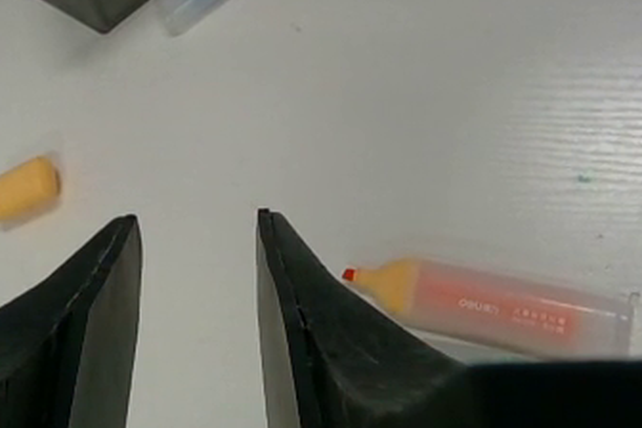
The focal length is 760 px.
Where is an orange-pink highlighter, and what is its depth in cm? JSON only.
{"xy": [514, 314], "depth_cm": 26.5}
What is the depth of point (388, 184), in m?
0.311
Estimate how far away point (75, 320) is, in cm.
9.2
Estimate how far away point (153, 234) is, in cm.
35.6
